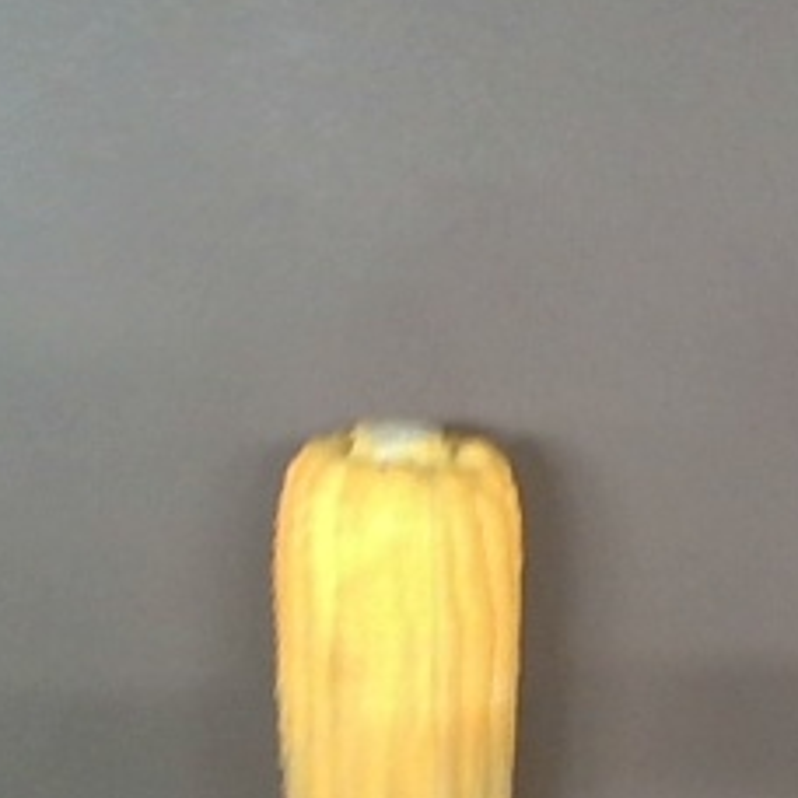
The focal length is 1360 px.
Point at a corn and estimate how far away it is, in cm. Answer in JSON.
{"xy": [397, 512], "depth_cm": 26.7}
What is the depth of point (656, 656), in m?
0.316
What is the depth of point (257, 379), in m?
0.304
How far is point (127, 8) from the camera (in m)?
0.287
